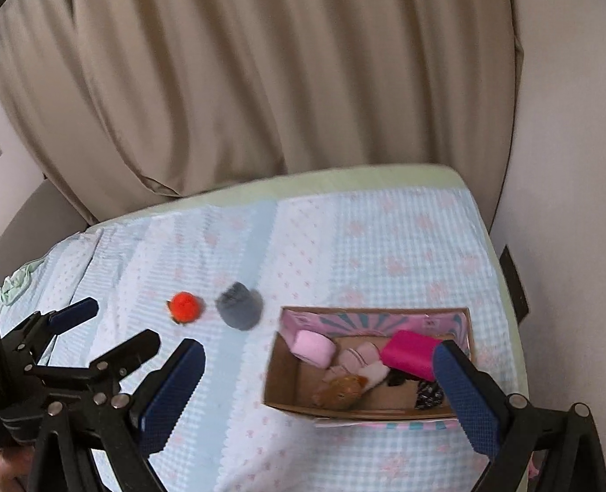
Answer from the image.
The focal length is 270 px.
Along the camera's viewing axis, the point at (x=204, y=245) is 0.785 metres out.
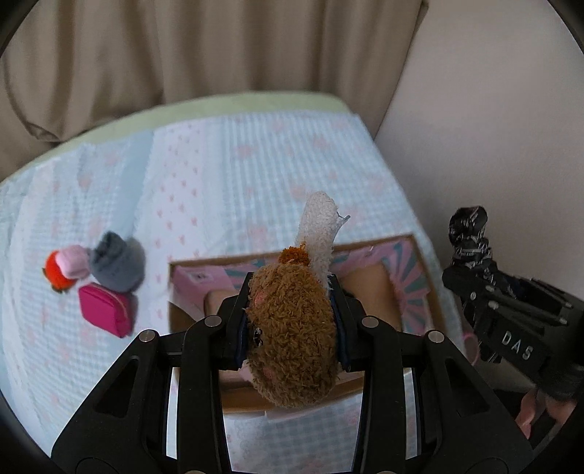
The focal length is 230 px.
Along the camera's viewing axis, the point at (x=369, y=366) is 0.060 metres out.
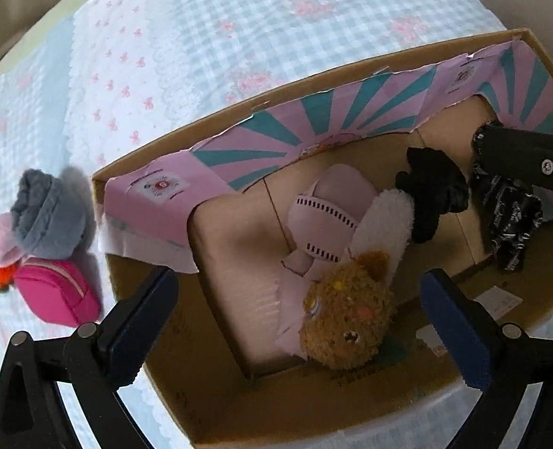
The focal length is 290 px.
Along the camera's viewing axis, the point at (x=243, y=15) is 0.217 metres out.
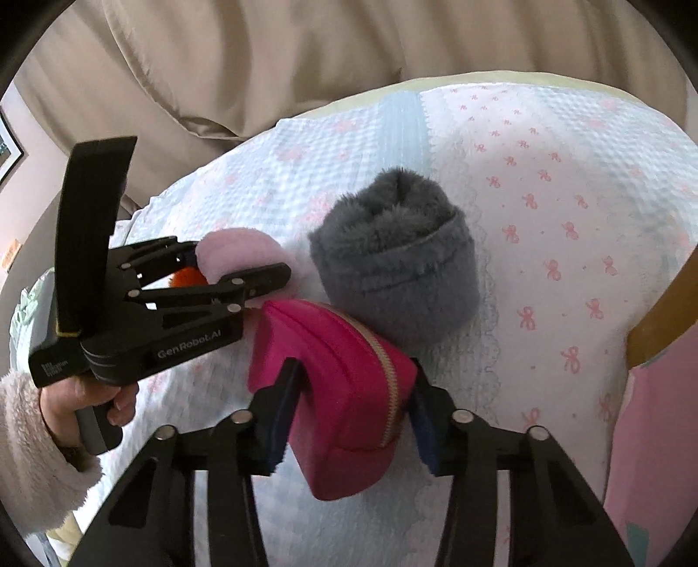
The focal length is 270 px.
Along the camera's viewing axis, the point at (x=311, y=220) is 0.245 metres out.
